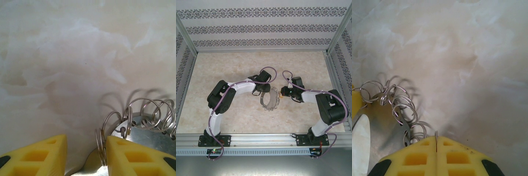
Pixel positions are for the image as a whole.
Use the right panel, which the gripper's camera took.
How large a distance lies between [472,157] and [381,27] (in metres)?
0.165

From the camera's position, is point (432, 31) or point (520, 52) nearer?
point (520, 52)

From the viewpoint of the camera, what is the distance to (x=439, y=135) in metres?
0.111

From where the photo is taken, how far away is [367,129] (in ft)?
0.506

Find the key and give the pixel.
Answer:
[436, 134]

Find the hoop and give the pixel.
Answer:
(394, 113)

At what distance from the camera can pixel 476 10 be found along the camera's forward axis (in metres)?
0.110

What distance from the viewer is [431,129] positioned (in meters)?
0.115

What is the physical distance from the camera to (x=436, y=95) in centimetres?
11.7

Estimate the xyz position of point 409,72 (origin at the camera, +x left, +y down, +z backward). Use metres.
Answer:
(0.029, -0.014, -0.134)

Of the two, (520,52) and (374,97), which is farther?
(374,97)

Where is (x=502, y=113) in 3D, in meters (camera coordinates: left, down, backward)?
(-0.040, 0.016, -0.092)

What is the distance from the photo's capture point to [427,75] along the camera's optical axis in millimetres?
124

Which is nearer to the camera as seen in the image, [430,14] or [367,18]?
[430,14]

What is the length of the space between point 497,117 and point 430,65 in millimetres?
66

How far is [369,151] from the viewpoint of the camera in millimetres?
148

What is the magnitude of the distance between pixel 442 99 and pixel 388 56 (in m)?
0.081

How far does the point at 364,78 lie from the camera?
16.8 cm

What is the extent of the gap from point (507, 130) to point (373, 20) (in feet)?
0.612
